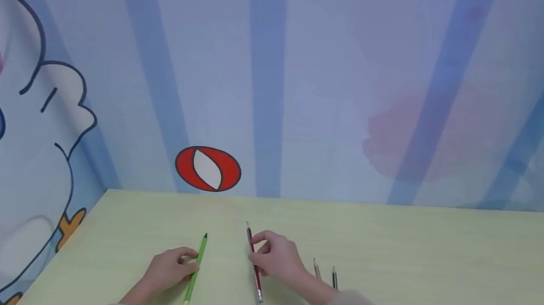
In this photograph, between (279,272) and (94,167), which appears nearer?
(279,272)

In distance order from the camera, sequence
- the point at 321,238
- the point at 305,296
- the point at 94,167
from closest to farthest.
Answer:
the point at 305,296 < the point at 321,238 < the point at 94,167

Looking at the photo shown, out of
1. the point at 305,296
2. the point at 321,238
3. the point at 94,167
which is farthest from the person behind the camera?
the point at 94,167

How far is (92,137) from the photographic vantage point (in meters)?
0.639

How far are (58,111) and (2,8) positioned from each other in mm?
184

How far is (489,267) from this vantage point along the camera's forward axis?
519 mm

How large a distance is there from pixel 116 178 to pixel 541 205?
93.0 centimetres

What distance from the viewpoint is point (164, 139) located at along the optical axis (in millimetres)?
623

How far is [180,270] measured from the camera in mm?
481

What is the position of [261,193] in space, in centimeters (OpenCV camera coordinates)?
(-2.3, 10.2, 69.7)

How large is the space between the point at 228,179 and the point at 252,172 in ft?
0.190

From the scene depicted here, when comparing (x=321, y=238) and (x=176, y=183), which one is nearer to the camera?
(x=321, y=238)

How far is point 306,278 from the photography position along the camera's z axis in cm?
42.9

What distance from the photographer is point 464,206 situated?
68.2cm

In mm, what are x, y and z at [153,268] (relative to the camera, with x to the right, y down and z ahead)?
(-180, 195, 464)

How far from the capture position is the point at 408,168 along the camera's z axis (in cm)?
62.7

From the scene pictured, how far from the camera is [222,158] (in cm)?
64.3

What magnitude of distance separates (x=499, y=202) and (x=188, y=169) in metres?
0.669

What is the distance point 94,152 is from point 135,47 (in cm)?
28.0

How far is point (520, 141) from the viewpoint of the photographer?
585 mm

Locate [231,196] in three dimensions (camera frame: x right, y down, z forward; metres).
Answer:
(-0.093, 0.112, 0.708)

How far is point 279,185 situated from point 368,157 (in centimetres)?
19.7
